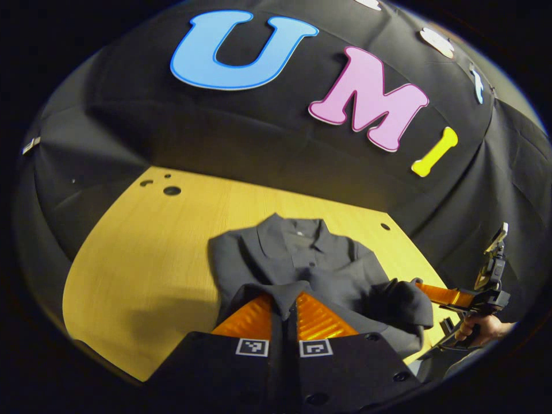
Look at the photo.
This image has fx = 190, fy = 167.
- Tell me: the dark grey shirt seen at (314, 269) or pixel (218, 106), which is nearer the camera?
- The dark grey shirt seen at (314, 269)
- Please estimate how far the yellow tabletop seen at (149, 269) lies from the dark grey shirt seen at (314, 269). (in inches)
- 12.2in
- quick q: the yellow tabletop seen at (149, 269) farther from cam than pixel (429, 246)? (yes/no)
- No
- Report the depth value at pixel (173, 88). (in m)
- 0.321m
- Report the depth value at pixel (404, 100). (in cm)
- 37.4cm
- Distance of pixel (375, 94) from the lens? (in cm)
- 37.6cm
